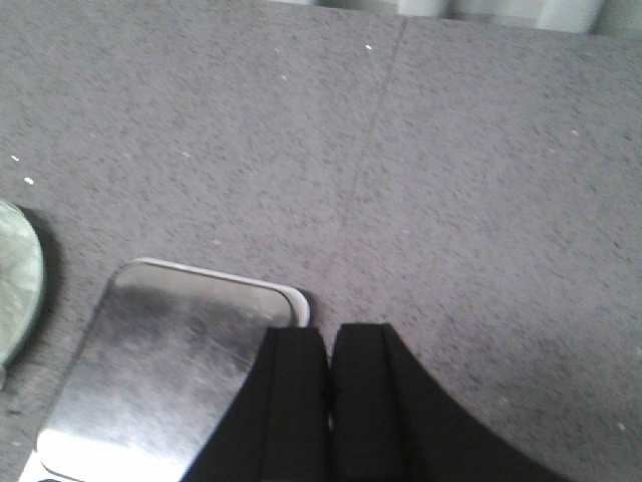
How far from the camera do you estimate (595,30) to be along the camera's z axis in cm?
46.4

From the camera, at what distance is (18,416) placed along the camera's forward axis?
0.349 meters

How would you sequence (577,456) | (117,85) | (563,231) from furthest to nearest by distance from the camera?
(117,85), (563,231), (577,456)

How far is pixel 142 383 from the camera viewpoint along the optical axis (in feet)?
1.038

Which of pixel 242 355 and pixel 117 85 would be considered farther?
pixel 117 85

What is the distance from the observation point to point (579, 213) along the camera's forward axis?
1.245 feet

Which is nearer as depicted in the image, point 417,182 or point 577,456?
point 577,456

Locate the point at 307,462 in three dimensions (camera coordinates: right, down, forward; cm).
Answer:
(-0.1, 3.3, 6.9)

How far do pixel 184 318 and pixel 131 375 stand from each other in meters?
0.046

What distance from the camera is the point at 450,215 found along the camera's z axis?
15.32 inches

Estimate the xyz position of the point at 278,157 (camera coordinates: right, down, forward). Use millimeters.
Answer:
(-34, -63, 429)

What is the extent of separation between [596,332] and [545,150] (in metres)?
0.151

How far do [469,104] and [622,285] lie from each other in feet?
0.619

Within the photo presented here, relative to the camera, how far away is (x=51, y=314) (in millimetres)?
382

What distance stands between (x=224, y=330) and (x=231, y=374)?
0.028 metres

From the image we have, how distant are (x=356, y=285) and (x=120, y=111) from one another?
0.281m

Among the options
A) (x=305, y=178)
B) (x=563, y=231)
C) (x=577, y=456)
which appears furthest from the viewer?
(x=305, y=178)

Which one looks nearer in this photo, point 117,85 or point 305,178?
point 305,178

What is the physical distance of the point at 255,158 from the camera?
43.1 centimetres

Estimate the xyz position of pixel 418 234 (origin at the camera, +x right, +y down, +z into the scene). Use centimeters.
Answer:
(7.8, 0.4, 38.4)

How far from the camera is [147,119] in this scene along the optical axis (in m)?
0.461

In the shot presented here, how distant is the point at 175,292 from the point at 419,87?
0.912ft

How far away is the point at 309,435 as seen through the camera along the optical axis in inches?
2.94
